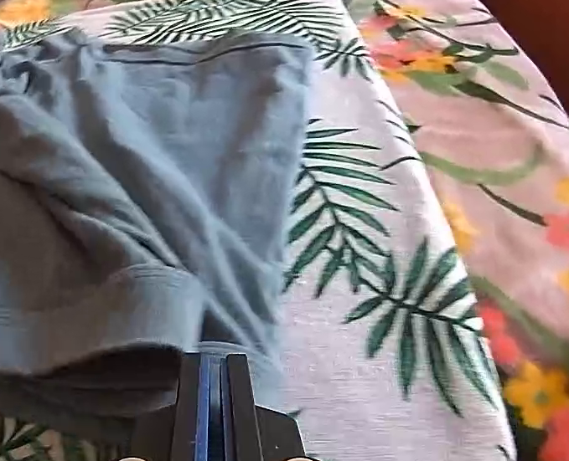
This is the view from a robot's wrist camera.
Query: The point at [12, 129] — depth?
Result: 22.9 centimetres.
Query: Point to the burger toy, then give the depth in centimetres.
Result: No burger toy visible.
Query: From this vantage point, how far off is the point at [478, 344]?
Result: 19.7 centimetres.
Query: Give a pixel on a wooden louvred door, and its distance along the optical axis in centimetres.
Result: Not in the image.
Query: Measure the pink blanket @ [551, 205] to the point at [373, 304], straight line.
Result: 52.4 centimetres.
